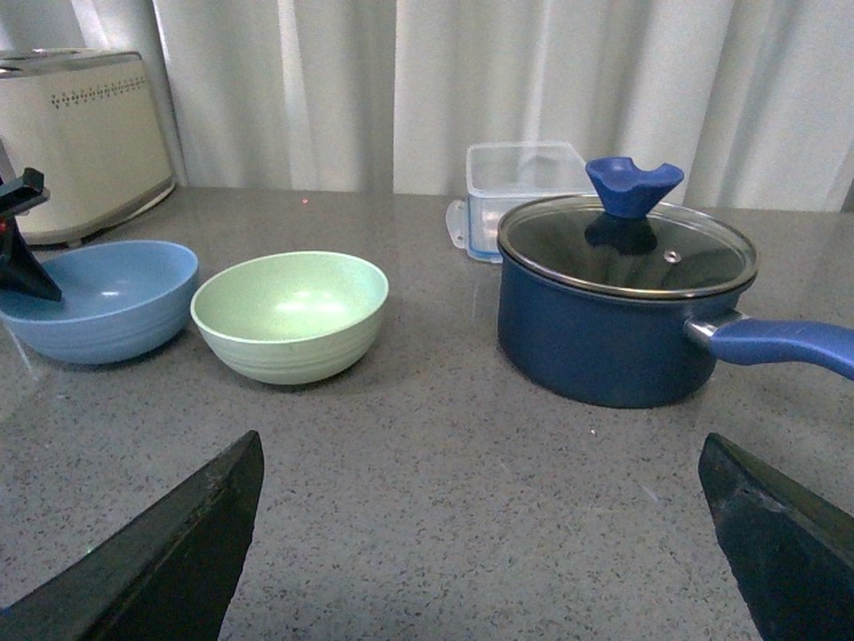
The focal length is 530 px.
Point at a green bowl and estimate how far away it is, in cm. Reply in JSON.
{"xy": [290, 314], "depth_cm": 41.7}
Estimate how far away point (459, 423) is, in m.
0.33
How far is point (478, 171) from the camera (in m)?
0.70
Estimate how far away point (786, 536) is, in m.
0.08
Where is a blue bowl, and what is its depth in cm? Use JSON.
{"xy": [100, 301], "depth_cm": 42.9}
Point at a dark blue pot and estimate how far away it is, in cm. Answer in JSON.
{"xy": [621, 314], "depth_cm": 29.9}
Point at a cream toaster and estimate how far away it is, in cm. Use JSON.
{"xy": [80, 140], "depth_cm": 55.5}
